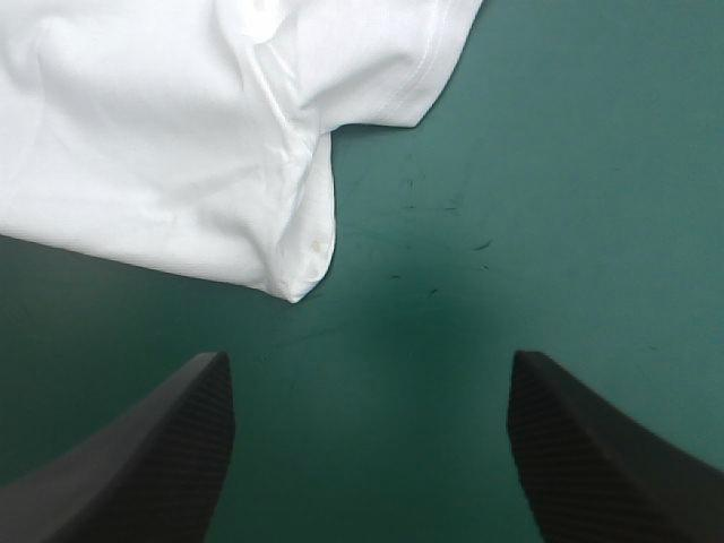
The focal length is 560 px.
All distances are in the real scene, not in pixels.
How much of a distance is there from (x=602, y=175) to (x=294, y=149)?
0.477 feet

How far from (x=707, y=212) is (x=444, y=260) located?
0.402 ft

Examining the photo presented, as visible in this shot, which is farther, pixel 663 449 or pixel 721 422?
pixel 721 422

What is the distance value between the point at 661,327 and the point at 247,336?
0.20m

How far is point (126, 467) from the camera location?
7.6 centimetres

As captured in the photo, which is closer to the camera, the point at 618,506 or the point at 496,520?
the point at 618,506

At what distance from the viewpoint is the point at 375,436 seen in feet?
0.90

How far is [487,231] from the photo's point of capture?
0.27 metres

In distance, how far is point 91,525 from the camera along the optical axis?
0.208 feet

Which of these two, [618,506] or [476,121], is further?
[476,121]

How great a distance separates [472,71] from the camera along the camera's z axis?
0.27 m

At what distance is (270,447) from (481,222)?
0.502 ft

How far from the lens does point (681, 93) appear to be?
264mm

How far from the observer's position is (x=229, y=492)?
282mm

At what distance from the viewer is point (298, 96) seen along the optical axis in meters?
0.23

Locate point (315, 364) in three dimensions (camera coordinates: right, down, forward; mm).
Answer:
(-23, 60, 279)

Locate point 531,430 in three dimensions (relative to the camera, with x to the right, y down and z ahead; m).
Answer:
(0.033, 0.035, 0.108)

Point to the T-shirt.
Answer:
(171,136)
